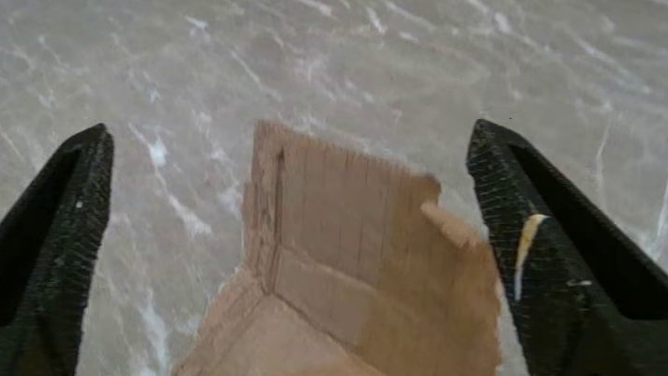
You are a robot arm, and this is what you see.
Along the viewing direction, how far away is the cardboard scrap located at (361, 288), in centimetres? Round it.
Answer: 17
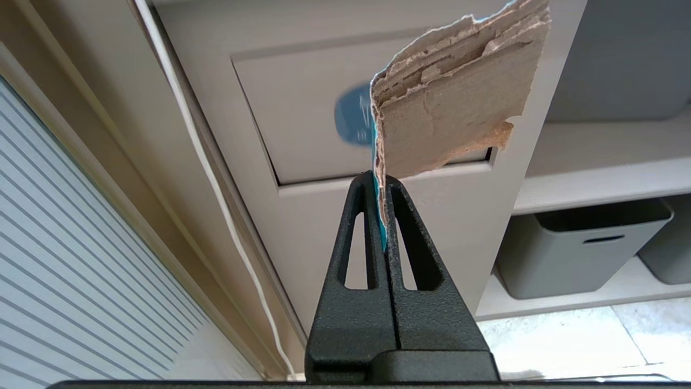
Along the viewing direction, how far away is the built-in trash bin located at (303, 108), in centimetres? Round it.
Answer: 40
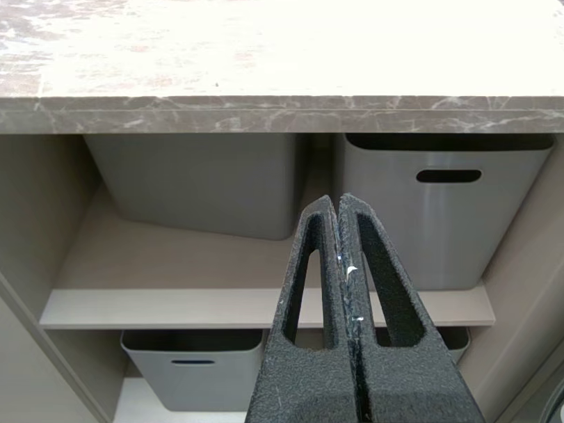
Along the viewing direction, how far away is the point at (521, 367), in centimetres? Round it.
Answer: 69
